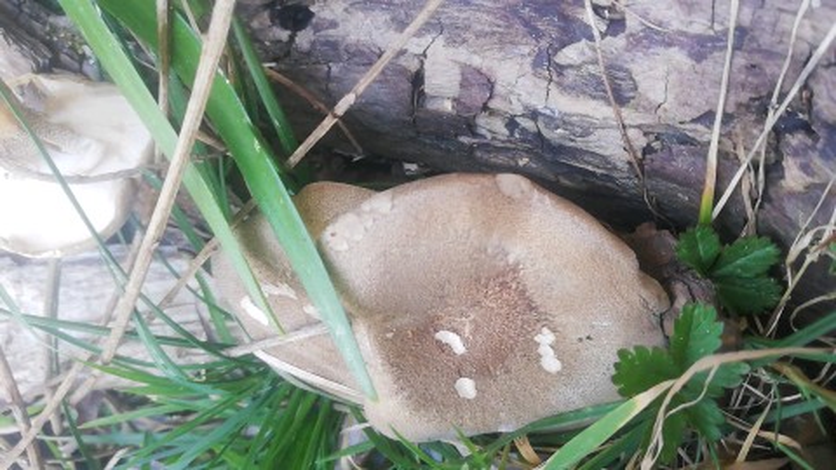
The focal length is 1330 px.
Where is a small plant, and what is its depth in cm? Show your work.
Position in the image: (671, 368)
Edges: (664, 462), (697, 305)
Span in pixels = sqrt((697 - 664)^2 + (462 - 305)^2) = 160 px
True span ≈ 3.7 cm
Depth = focal length * true span / span in pixels = 1330 * 3.7 / 160 = 30.8 cm
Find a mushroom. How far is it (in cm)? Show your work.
Position in the image: (483, 303)
Edges: (263, 251), (660, 331)
Span in pixels = sqrt((660 - 263)^2 + (331 - 251)^2) = 405 px
True span ≈ 9.6 cm
Depth = focal length * true span / span in pixels = 1330 * 9.6 / 405 = 31.5 cm
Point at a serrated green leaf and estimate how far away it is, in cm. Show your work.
Position in the image: (746, 258)
Edges: (711, 268), (777, 249)
Span in pixels = sqrt((777 - 711)^2 + (268 - 249)^2) = 69 px
True span ≈ 1.7 cm
Depth = focal length * true span / span in pixels = 1330 * 1.7 / 69 = 32.8 cm
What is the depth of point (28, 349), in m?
0.42
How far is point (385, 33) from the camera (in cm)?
32.7
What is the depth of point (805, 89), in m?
0.29
